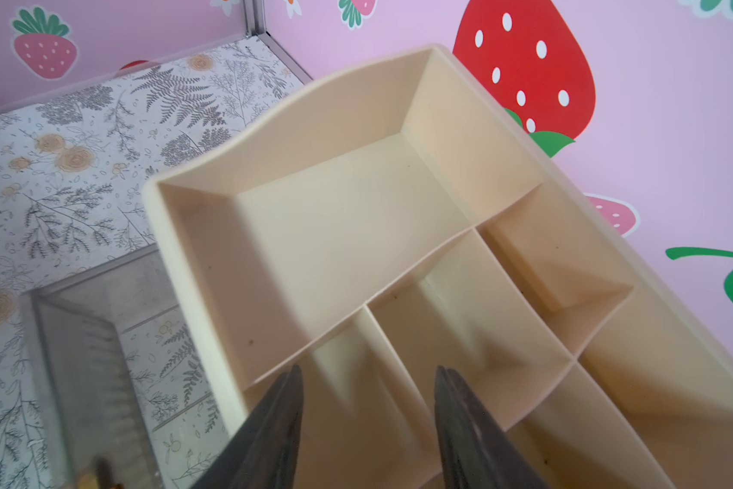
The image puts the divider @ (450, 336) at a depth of 0.160 metres.
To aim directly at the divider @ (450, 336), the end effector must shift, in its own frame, down.
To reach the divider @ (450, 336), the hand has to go right.
